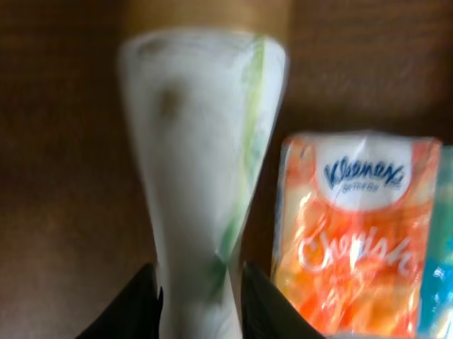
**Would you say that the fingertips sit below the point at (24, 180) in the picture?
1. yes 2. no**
1. yes

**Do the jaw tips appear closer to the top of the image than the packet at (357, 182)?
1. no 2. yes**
1. no

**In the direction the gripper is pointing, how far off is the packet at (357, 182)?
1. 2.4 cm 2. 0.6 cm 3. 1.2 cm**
1. 2.4 cm

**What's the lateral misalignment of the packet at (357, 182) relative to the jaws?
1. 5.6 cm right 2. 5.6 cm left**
1. 5.6 cm right

